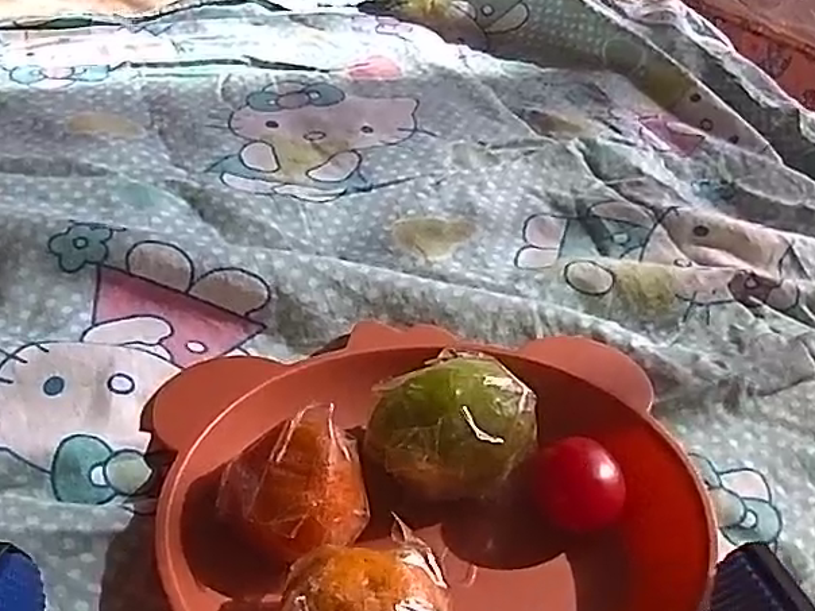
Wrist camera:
Which is smaller in the real world: the red tomato at pixel (579, 482) or the wrapped green fruit at pixel (451, 409)? Answer: red tomato
Which horizontal direction does the wrapped green fruit at pixel (451, 409) take toward the red tomato at pixel (579, 482) in this image, right or left? Answer: right
